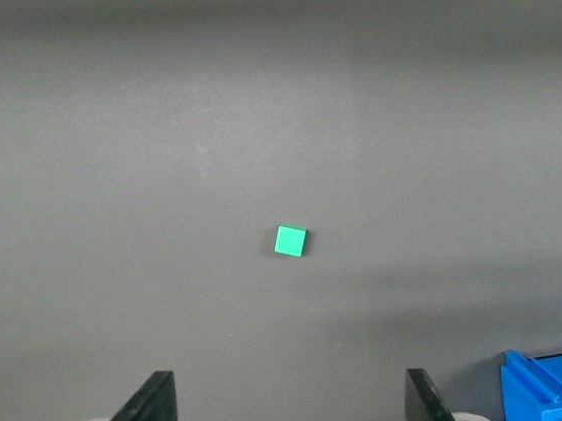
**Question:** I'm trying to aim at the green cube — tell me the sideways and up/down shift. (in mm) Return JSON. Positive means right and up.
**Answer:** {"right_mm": -26, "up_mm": 41}

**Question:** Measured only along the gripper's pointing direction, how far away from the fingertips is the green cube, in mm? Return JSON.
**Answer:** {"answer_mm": 368}

